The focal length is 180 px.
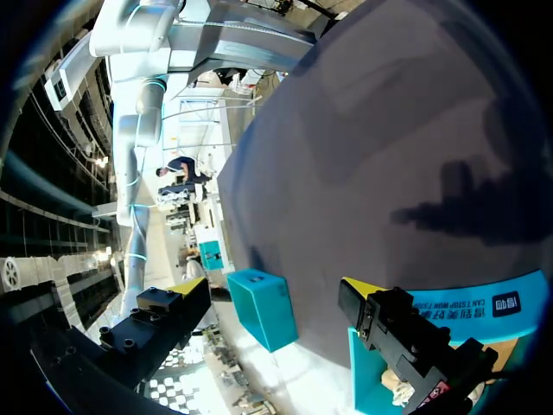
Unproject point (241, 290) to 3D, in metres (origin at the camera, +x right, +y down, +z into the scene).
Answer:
(-0.179, 0.421, 0.895)

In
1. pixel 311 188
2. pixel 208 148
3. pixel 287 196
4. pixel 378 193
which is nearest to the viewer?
pixel 378 193

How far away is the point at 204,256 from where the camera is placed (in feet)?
5.56

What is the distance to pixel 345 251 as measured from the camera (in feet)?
1.32

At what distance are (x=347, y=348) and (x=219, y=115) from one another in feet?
12.12

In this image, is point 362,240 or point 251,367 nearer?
point 362,240

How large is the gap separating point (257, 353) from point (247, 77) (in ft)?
18.92

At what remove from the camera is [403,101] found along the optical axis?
0.22 meters

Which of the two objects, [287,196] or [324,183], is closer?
[324,183]

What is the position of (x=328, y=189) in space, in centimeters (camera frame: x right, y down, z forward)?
(12.8, -5.2, 42.3)

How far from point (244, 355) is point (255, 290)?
254.63 inches

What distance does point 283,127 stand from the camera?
533mm

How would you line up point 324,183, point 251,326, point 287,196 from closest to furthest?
point 324,183, point 287,196, point 251,326

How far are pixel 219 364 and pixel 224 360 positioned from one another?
13.35 inches

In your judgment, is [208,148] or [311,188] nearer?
[311,188]

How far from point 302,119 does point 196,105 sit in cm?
354.9

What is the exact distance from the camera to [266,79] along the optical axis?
6.064ft

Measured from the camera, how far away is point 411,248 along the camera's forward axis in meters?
0.26

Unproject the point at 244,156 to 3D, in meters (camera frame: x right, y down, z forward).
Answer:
(-0.139, -0.255, 0.808)

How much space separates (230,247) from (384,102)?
118.6cm

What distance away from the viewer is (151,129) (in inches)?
18.36

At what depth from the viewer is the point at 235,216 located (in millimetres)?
1023

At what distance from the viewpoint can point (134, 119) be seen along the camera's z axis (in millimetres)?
427
